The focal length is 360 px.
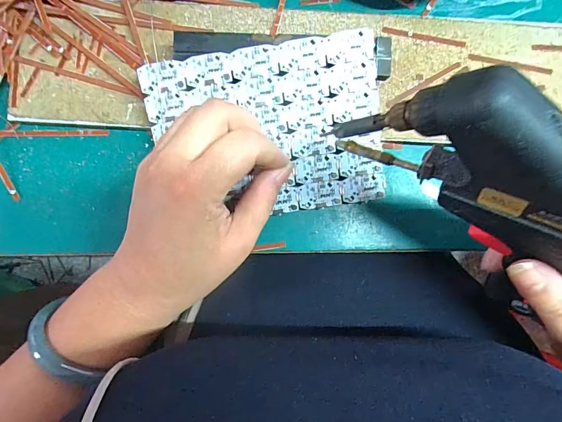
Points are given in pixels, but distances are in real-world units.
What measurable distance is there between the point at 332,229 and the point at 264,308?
0.239ft

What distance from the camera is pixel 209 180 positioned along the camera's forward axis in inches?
6.98

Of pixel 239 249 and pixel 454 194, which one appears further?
pixel 239 249

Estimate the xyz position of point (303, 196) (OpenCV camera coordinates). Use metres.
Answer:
(0.015, -0.010, 0.247)

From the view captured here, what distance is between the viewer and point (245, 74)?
227 millimetres

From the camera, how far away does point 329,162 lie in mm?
241

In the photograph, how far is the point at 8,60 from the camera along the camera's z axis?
24.6cm

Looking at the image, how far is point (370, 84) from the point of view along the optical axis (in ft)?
0.749

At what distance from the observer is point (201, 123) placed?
7.29 inches

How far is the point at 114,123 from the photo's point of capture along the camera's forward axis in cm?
25.1

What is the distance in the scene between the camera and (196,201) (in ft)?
0.574

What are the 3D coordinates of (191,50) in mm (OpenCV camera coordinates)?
(-56, -101, 226)

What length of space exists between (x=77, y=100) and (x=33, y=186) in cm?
6.9

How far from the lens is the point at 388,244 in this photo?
257 mm

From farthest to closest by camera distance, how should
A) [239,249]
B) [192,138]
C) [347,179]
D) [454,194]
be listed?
[347,179], [239,249], [192,138], [454,194]

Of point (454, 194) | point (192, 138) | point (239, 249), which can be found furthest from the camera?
point (239, 249)

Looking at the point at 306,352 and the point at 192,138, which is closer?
the point at 192,138

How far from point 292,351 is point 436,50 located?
0.745 ft

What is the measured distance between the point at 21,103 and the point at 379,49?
0.805ft

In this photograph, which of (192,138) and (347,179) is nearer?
(192,138)

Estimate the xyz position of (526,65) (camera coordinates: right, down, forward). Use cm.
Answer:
(17.4, -10.3, 25.4)

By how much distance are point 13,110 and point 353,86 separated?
0.232 meters

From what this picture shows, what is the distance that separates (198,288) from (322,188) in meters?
0.105
